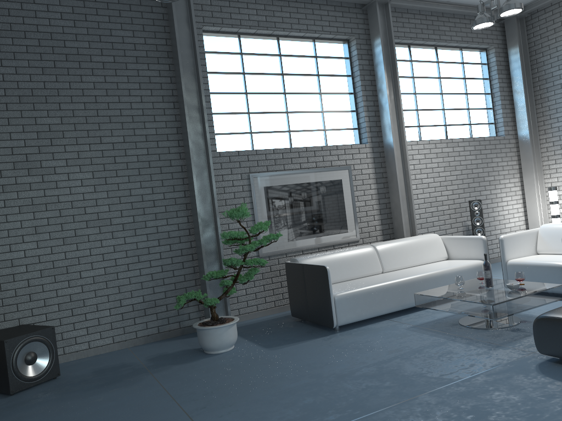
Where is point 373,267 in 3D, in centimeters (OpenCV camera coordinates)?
(107, 66, 561)

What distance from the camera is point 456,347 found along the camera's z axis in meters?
3.85

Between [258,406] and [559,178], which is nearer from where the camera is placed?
[258,406]

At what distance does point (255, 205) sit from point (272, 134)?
1022 millimetres

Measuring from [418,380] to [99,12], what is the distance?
15.5ft

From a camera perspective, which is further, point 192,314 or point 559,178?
point 559,178

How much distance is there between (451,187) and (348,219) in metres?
1.96

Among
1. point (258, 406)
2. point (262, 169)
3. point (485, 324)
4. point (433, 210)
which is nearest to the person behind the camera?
point (258, 406)

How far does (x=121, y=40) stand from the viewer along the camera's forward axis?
5253 mm

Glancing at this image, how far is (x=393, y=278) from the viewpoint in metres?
5.11

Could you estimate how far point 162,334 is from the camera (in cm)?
528

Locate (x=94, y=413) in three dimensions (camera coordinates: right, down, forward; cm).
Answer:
(-129, 141, 338)

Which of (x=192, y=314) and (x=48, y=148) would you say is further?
(x=192, y=314)

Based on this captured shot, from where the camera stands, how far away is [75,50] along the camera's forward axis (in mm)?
5035

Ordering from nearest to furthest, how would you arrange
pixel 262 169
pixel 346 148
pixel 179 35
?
pixel 179 35
pixel 262 169
pixel 346 148

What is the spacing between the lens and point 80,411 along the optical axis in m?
3.44

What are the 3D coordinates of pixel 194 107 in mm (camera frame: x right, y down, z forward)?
(-952, -1134, 5361)

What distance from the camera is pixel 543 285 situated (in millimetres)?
4302

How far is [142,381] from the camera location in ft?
13.0

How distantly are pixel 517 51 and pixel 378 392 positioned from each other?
675 centimetres

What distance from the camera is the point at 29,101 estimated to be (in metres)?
4.82

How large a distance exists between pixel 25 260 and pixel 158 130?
1895 mm

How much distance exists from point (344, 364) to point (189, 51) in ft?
12.1
